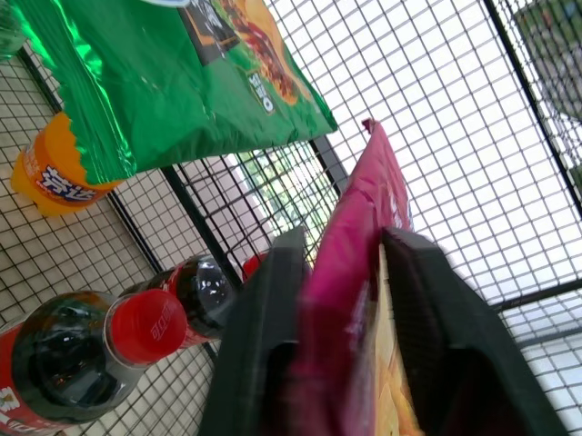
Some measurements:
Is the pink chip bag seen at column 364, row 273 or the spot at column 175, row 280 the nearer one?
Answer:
Checking the pink chip bag seen at column 364, row 273 against the spot at column 175, row 280, the one with less depth is the pink chip bag seen at column 364, row 273.
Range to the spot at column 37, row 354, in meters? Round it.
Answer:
The distance from the camera to the spot at column 37, row 354 is 0.15 m.
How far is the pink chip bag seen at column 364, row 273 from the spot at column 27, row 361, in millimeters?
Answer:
In the real scene, the pink chip bag seen at column 364, row 273 and the spot at column 27, row 361 are separated by 150 mm, point to point.
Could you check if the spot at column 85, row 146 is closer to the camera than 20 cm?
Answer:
yes
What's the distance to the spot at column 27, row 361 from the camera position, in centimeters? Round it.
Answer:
Looking through the camera, the spot at column 27, row 361 is about 15 cm away.
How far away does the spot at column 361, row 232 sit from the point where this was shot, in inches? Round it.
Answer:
From the lens, the spot at column 361, row 232 is about 4 in away.
